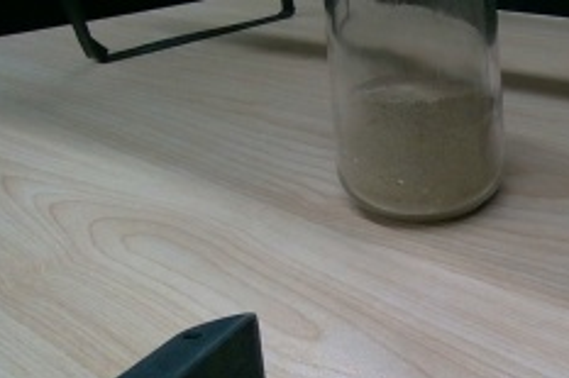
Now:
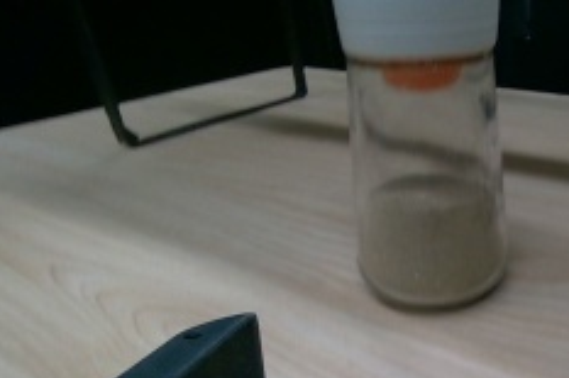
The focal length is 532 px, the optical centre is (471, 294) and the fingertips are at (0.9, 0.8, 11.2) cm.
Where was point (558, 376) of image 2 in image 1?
[556, 293]
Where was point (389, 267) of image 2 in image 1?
[371, 175]
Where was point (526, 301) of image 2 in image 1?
[523, 215]
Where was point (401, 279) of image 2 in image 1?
[385, 188]
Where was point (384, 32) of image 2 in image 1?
out of view
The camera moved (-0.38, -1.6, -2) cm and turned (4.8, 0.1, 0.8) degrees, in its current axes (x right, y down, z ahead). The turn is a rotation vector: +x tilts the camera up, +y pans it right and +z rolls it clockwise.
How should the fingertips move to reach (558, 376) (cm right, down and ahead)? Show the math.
Match in image 1: (556, 293)
Lens distortion: small
With the camera's turn undone = (556, 293) rotated by (-4.8, -0.1, -0.8) degrees = (556, 336)
Disparity in y = 336 - 376 = -40 px
Pixels from centre = 336 - 294 = 42 px
Depth = (focal length * move down - pixels from centre * move ahead) / disparity = (532 * (-1.6) - 42 * (-2)) / (-40) = (-851.2 - (-84)) / (-40) = -767.2 / (-40) = 19.2 cm
Right of the camera = (x - centre x) * depth / focal length = (558 - 471) * 19.2 / 532 = 3.1 cm
Down from the camera = (y - centre y) * depth / focal length = (376 - 294) * 19.2 / 532 = 3.0 cm
Offset = (right, down, depth) - fingertips = (3.1, 3.0, 19.2) - (0.9, 0.8, 11.2) = (2.2, 2.2, 8.0) cm
If I closed now, would that point be between the fingertips? no
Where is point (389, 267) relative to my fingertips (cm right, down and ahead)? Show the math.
Match in image 1: (371, 175)
Lens distortion: small
With the camera's turn undone = (371, 175) rotated by (-4.8, -0.1, -0.8) degrees = (370, 222)
Disparity in y = 222 - 267 = -45 px
Pixels from centre = 222 - 294 = -72 px
Depth = (focal length * move down - pixels from centre * move ahead) / disparity = (532 * (-1.6) - (-72) * (-2)) / (-45) = (-851.2 - 144) / (-45) = -995.2 / (-45) = 22.1 cm
Right of the camera = (x - centre x) * depth / focal length = (389 - 471) * 22.1 / 532 = -3.4 cm
Down from the camera = (y - centre y) * depth / focal length = (267 - 294) * 22.1 / 532 = -1.1 cm
Offset = (right, down, depth) - fingertips = (-3.4, -1.1, 22.1) - (0.9, 0.8, 11.2) = (-4.3, -1.9, 10.9) cm
If I closed now, would that point be between the fingertips? no
